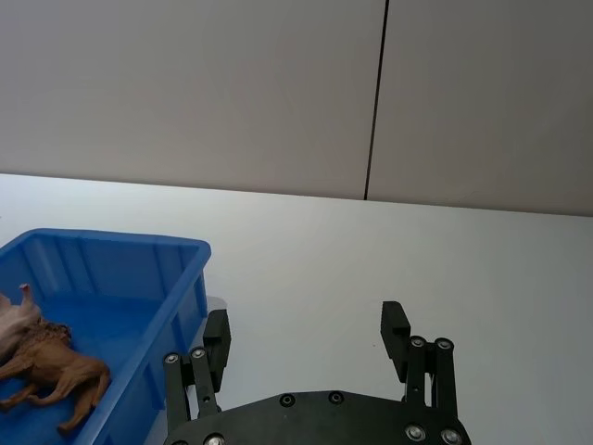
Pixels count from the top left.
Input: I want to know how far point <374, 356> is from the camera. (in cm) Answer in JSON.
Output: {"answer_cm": 30.5}
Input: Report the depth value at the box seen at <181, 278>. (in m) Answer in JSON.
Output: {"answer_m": 0.279}
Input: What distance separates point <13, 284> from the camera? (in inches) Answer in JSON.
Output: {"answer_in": 12.3}
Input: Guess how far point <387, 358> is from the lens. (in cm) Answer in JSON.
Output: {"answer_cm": 30.3}
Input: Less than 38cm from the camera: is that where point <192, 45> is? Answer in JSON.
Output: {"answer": false}
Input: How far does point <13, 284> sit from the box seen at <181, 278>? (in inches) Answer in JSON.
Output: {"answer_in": 6.3}
